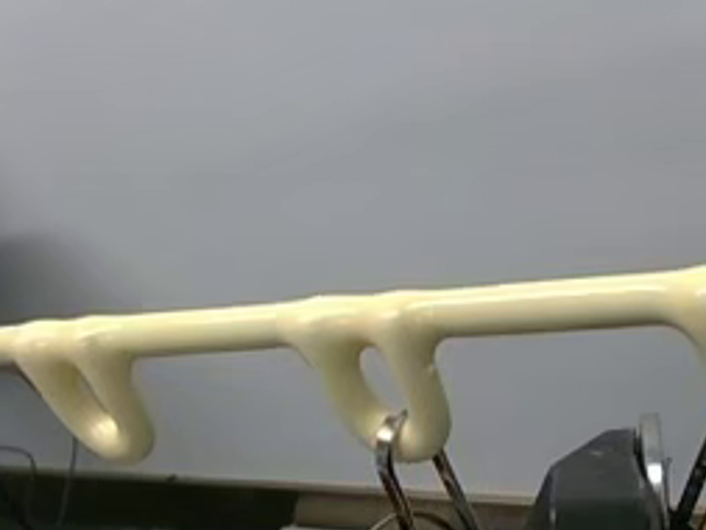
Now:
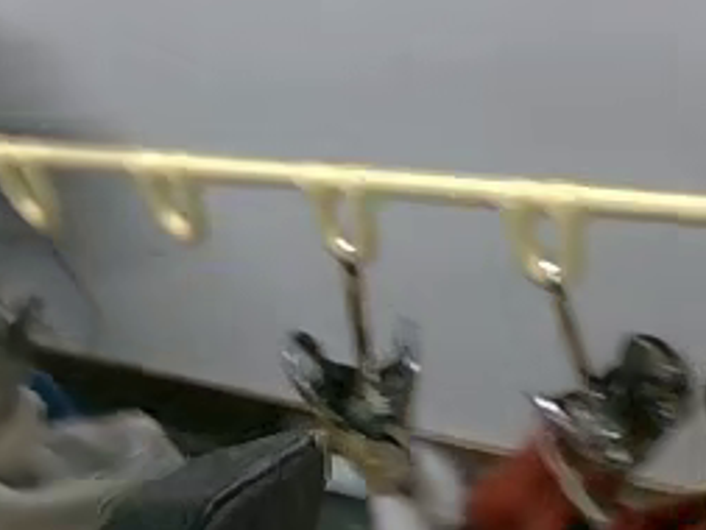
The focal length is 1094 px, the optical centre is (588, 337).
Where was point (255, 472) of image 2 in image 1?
on the gripper
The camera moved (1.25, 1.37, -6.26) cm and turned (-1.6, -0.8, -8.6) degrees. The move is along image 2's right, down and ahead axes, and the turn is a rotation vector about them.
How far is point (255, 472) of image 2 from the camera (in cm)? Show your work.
In image 1: it moves with the camera, so can't triangulate
Estimated depth ≈ 9.0 cm
